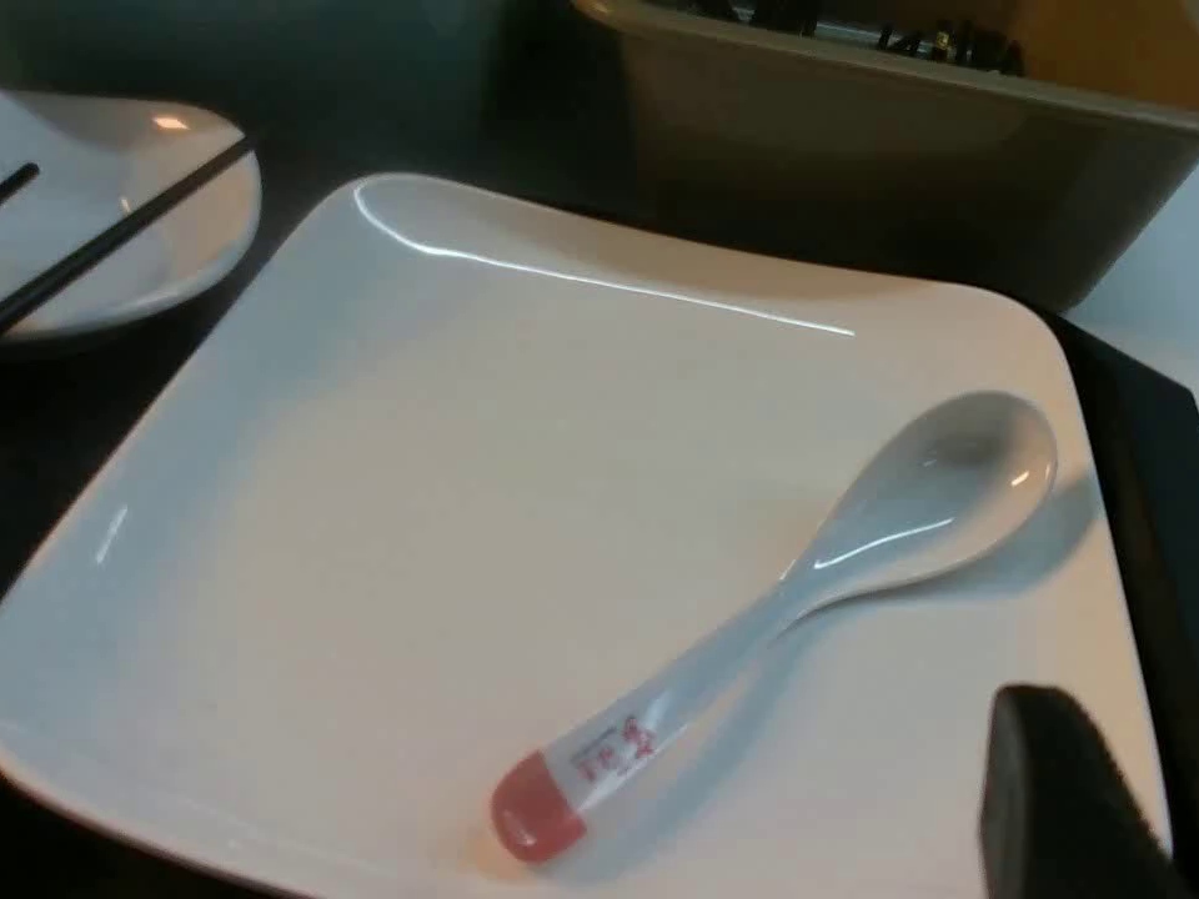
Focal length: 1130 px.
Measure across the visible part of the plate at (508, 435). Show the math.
Real span ≈ 25.9 cm
Edge pixels: (53, 535), (1110, 539)
Apparent span = √((1110 − 53)² + (539 − 535)²) = 1057 px
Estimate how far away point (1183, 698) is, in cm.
26.1
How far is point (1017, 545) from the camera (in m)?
0.31
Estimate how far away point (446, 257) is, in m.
0.36
